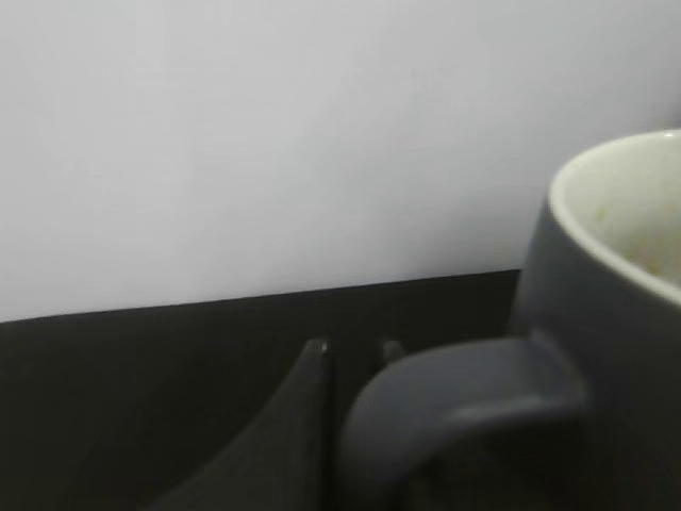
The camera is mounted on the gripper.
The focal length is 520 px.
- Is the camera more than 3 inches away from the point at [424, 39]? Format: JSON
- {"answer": true}
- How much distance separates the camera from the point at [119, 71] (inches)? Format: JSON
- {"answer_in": 7.0}
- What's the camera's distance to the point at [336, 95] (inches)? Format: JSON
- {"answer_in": 7.4}
